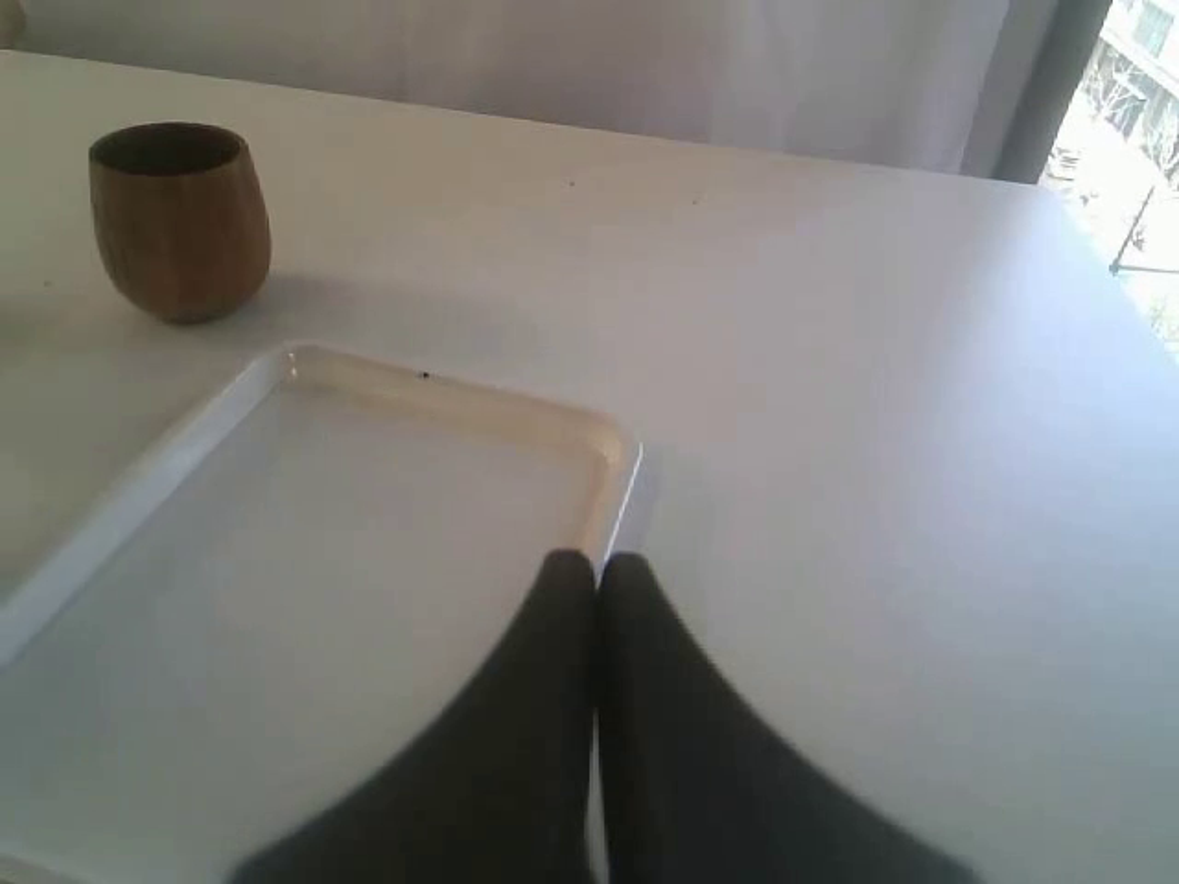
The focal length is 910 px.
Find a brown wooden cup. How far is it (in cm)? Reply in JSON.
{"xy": [181, 229], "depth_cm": 40.7}
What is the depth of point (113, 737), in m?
0.265
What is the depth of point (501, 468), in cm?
37.6
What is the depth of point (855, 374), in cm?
45.6
